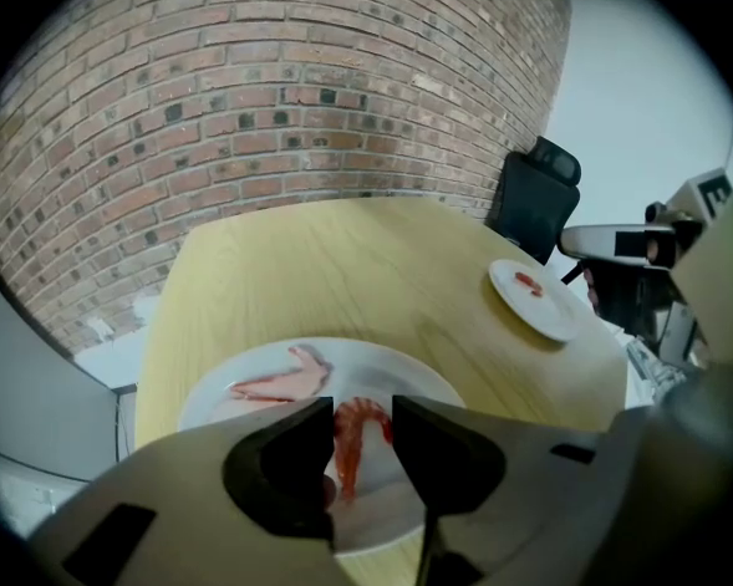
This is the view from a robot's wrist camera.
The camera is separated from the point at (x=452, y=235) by 32.5 cm.
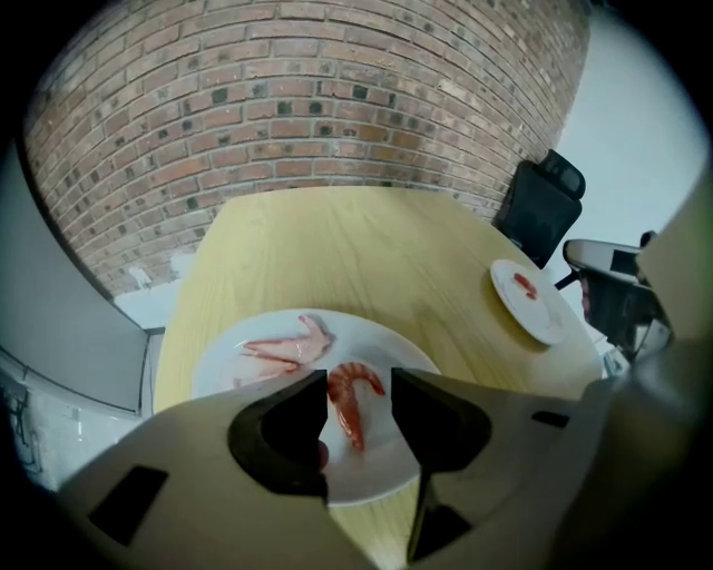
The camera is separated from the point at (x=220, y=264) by 17.2 cm.
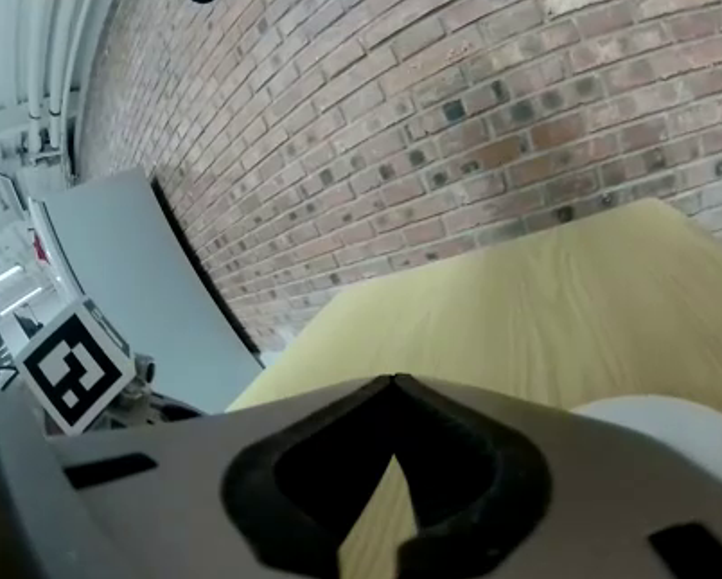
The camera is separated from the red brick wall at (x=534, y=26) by 29.3 cm.
